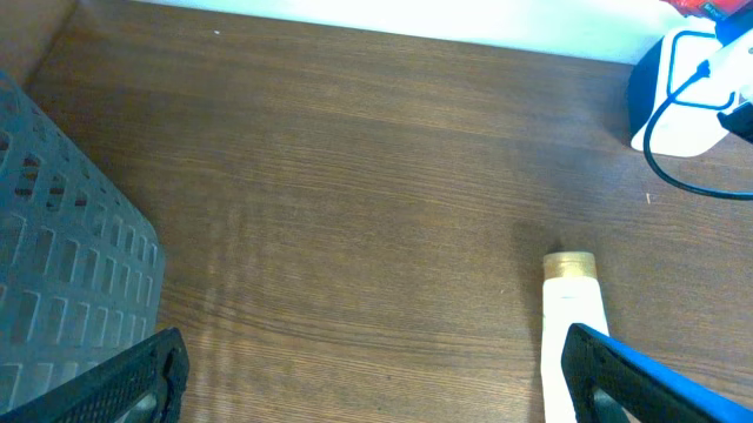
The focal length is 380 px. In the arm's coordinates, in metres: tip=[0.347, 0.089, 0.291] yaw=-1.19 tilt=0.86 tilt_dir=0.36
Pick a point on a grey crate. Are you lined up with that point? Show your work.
Grey crate: at (82, 257)
Going straight down, the gripper lands at: (370, 367)
Error right in the image: about -0.203 m
Error up in the image: about 0.066 m
Image right, in the arm's axes = (cos(yaw), sin(yaw)) = (cos(-1.19), sin(-1.19)) = (0.372, -0.928)
Image up, in the arm's axes = (-sin(yaw), cos(yaw)) = (0.928, 0.372)
Move = error right * image right + error up * image up = -0.203 * (0.372, -0.928) + 0.066 * (0.928, 0.372) = (-0.014, 0.213) m
Goal = tip + move = (0.347, 0.089) + (-0.014, 0.213) = (0.333, 0.302) m
Distance to move = sqrt((-0.014)^2 + 0.213^2) = 0.213 m
Lined up (within 0.02 m)? 0.213 >= 0.02, so no
